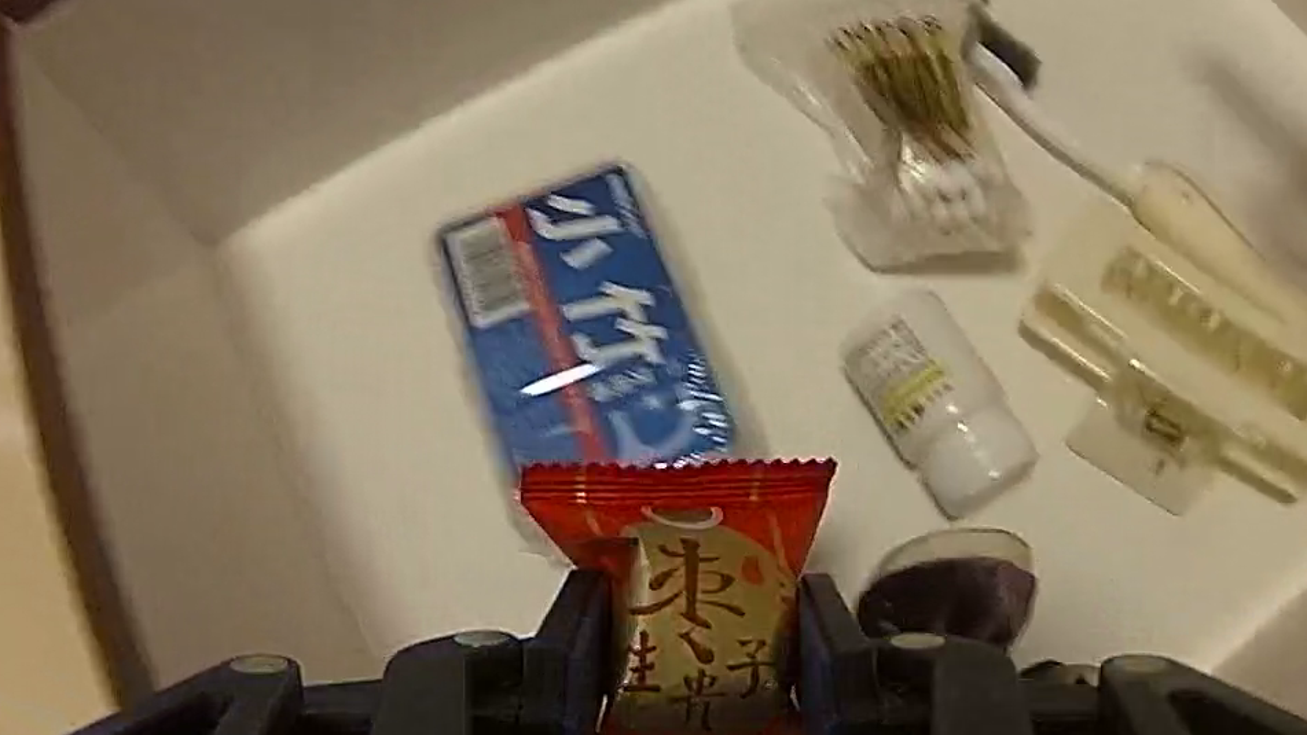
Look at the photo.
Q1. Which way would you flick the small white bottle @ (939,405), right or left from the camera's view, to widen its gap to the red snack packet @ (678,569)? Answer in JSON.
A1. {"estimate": "right"}

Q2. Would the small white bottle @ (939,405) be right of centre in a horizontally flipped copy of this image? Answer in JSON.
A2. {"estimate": "no"}

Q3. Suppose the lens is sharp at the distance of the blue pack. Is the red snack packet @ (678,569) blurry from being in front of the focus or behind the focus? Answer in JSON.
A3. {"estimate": "in front of the focus"}

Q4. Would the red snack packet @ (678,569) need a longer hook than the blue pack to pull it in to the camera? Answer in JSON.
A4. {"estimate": "no"}

